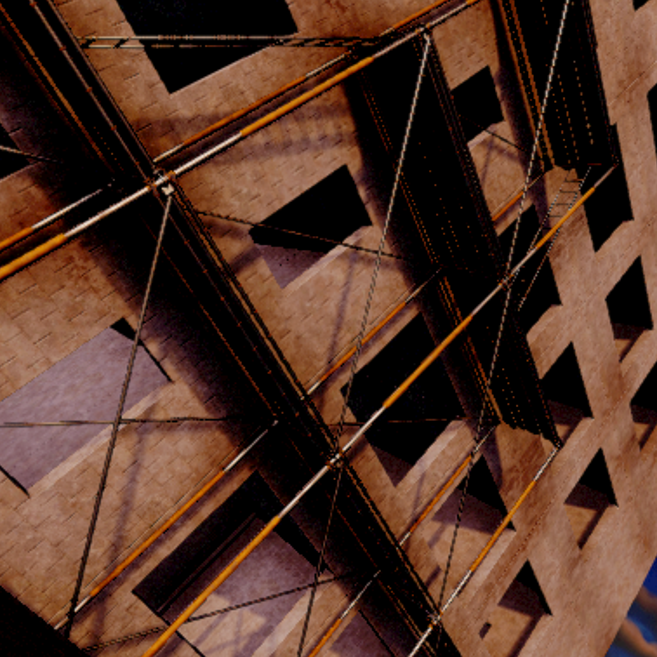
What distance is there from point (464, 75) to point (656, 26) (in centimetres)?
803

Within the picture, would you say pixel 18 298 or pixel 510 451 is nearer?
pixel 18 298

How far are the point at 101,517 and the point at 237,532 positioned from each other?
37.9 ft

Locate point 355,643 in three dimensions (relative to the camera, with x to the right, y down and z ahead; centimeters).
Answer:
(72, 752, 1381)

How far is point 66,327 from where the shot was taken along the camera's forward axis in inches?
270

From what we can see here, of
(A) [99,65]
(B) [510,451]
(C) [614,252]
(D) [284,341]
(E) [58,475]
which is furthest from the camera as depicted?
(C) [614,252]

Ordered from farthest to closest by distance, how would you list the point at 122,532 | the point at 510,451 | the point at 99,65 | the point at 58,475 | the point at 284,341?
the point at 510,451
the point at 284,341
the point at 122,532
the point at 58,475
the point at 99,65

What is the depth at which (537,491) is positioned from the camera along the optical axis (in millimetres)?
13857

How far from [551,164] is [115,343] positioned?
10690 millimetres

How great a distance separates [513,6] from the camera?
1026 centimetres

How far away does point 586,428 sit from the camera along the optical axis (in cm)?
1492

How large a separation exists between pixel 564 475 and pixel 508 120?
9.36 meters

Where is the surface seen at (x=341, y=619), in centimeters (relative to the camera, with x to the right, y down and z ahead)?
(28, 506, 1007)

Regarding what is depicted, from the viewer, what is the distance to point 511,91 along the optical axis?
10666mm

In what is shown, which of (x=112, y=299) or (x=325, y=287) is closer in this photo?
(x=112, y=299)

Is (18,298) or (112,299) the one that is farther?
(112,299)

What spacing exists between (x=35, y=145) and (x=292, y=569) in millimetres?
13586

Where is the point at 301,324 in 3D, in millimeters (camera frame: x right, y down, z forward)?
(-385, -85, 8750)

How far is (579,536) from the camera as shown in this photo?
1729cm

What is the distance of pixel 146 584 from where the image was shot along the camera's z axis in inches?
672

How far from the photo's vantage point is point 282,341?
8.60 m

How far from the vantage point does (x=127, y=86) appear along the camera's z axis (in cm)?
669

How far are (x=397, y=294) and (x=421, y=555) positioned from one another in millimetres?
5529
